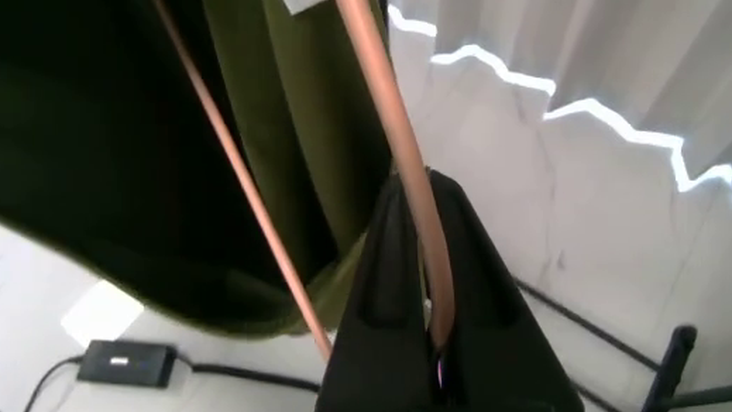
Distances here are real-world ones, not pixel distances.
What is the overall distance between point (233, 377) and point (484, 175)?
0.83 meters

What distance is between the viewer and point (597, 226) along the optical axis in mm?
1192

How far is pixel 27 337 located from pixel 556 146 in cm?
147.2

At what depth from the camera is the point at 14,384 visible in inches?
41.50

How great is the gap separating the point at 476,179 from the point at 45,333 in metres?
1.16

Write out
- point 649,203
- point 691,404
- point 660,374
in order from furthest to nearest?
point 649,203
point 660,374
point 691,404

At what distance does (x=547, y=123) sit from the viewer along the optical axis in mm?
1358

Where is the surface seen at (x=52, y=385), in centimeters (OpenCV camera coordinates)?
(-71.2, 40.9, 105.0)

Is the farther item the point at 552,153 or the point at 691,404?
the point at 552,153

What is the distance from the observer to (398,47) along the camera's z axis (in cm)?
154.4

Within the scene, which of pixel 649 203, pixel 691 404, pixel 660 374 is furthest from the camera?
pixel 649 203

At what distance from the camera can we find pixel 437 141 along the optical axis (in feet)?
4.45

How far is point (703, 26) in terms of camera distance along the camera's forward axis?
99.0 cm

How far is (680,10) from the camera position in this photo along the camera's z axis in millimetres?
1003

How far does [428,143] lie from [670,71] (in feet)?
2.14

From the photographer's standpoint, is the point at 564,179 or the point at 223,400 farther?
the point at 564,179

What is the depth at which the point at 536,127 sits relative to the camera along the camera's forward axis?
4.438 ft

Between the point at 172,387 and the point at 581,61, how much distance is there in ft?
4.38

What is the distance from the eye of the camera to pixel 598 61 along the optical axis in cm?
122.5

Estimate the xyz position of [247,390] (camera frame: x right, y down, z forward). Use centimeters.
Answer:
(-26.5, 41.2, 103.2)

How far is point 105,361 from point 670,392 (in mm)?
1272

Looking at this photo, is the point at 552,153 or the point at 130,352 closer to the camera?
the point at 130,352

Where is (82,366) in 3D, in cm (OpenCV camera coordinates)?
(-65.3, 36.9, 106.3)
